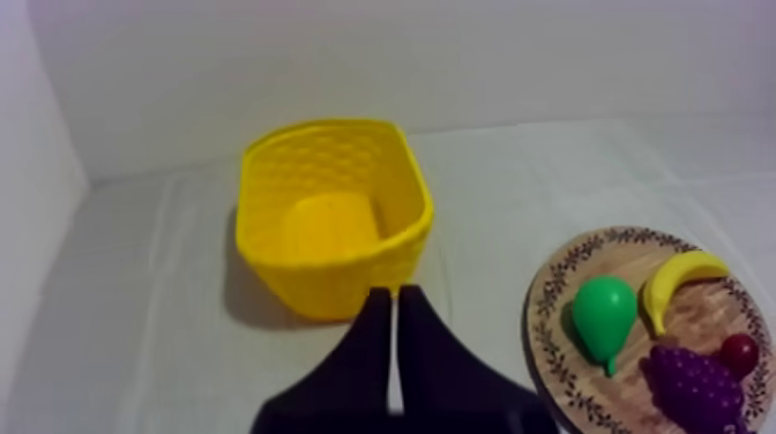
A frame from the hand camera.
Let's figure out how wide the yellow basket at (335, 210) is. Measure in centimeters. roughly 19.5 cm
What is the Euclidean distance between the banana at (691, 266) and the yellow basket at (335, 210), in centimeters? roughly 46.4 cm
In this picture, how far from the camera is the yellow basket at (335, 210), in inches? roughly 23.2 in
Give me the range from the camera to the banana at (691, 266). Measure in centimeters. roughly 44.7 cm
